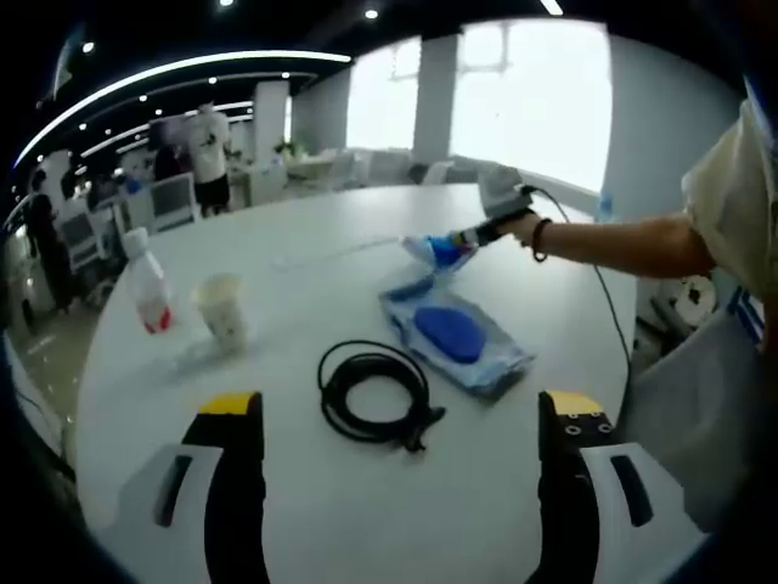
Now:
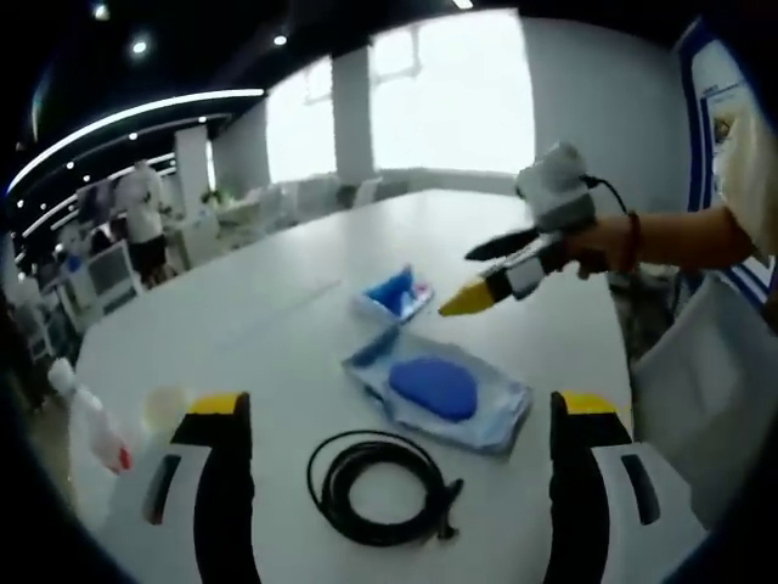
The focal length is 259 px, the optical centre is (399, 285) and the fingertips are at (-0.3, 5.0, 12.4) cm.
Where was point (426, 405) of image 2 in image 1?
[437, 343]
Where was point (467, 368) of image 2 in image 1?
[481, 325]
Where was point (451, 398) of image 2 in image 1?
[459, 343]
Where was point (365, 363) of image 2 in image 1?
[397, 300]
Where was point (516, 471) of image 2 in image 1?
[495, 419]
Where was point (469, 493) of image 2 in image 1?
[448, 423]
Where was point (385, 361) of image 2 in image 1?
[414, 303]
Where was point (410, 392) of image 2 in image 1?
[427, 330]
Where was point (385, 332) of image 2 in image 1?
[421, 282]
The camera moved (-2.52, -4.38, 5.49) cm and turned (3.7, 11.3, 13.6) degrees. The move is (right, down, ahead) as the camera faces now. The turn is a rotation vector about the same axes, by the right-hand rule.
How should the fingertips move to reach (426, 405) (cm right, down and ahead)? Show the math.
In image 1: (437, 343)
Lens distortion: too large to triangulate
Depth by eye ≈ 25.3 cm
Right of the camera ≈ 2.8 cm
Down from the camera ≈ 12.8 cm
From the fingertips = (right, down, depth) − fingertips = (2.8, 12.8, 25.3) − (-0.3, 5.0, 12.4) = (3.1, 7.8, 12.9) cm
Is that point where the fingertips would close? no
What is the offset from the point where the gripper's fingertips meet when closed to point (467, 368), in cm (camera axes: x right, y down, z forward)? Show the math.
In image 1: (481, 325)
Lens distortion: too large to triangulate
Depth by eye ≈ 29.8 cm
Right of the camera ≈ 8.3 cm
Down from the camera ≈ 10.1 cm
From the fingertips = (right, down, depth) − fingertips = (8.3, 10.1, 29.8) − (-0.3, 5.0, 12.4) = (8.6, 5.1, 17.4) cm
Is that point where the fingertips would close? no
